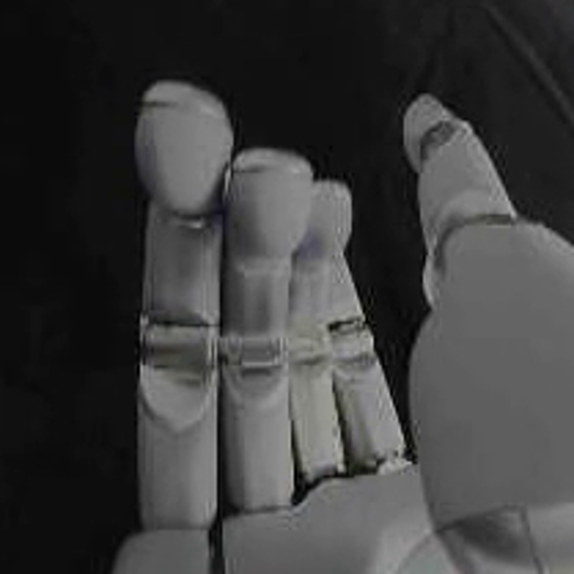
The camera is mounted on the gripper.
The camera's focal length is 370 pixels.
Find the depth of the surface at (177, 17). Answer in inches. Approximately 22.4 in.
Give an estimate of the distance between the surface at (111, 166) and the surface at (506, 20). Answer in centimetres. Approximately 96.6 cm.
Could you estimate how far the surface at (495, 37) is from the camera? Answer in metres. Approximately 0.743 m.
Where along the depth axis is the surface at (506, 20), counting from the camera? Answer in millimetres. Approximately 760 mm.
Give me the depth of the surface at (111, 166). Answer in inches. Approximately 20.3 in.
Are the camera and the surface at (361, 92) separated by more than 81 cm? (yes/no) No.
